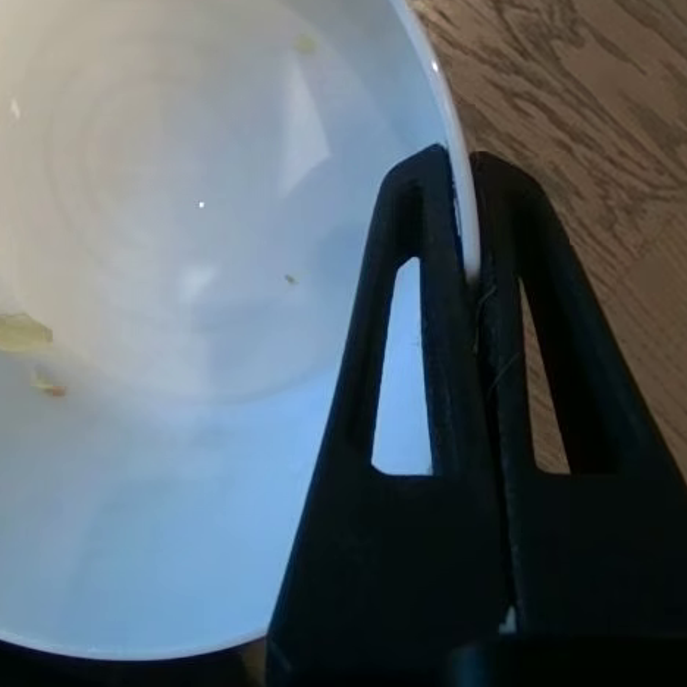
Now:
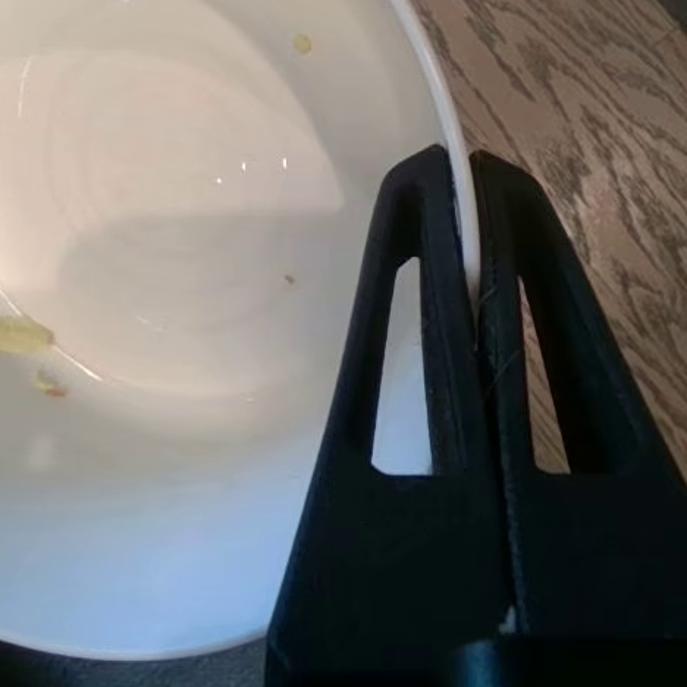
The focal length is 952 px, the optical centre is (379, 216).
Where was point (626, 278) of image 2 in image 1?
[499, 3]
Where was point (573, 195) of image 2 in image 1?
out of view
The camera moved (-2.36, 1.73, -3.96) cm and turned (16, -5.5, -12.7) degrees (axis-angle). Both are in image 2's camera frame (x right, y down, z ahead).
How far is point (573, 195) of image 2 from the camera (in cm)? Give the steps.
In image 1: out of view, so can't triangulate
Depth ≈ 65.1 cm
